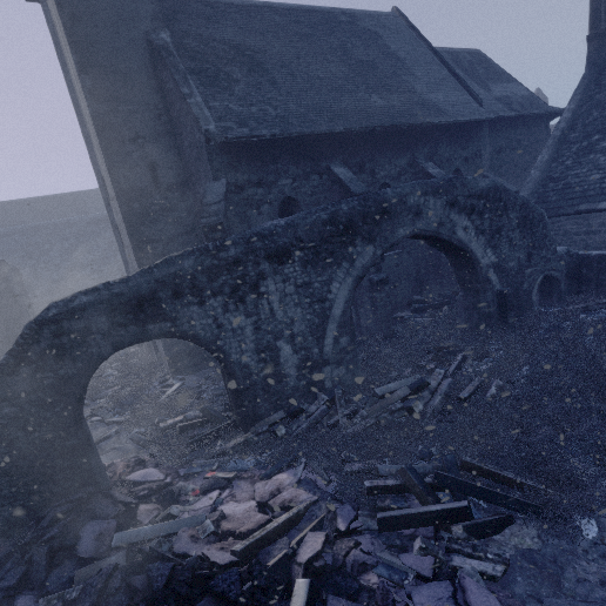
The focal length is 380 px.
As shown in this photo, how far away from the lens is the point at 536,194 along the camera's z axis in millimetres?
16696

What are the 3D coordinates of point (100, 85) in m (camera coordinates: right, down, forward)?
(-6.22, -6.61, 11.75)

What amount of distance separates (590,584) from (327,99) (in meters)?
14.6

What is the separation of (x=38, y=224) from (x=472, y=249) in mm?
35604

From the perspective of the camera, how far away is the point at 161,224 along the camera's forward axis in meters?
12.8

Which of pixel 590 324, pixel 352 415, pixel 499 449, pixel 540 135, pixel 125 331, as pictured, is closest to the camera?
pixel 499 449

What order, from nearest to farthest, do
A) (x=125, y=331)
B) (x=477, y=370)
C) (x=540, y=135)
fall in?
(x=125, y=331), (x=477, y=370), (x=540, y=135)

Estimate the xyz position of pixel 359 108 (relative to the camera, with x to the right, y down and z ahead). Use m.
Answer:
(2.04, -7.06, 14.45)

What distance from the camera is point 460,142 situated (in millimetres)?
17003

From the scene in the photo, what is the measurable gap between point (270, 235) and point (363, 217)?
2362 mm

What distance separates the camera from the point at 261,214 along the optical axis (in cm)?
1216

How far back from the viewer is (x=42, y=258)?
3001 cm

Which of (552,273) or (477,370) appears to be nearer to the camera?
(477,370)

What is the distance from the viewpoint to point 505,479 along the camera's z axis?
5452mm

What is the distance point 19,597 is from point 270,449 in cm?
447

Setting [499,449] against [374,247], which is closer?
[499,449]

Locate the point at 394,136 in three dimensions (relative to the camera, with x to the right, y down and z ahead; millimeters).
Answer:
(3407, -6241, 14943)

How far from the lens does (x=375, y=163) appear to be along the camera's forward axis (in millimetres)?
14535

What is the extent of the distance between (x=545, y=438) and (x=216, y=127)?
10.8m

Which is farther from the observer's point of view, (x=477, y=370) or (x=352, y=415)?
(x=477, y=370)

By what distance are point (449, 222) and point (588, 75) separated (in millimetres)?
14144

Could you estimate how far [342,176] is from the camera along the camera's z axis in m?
13.0

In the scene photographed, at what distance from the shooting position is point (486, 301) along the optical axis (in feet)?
37.2
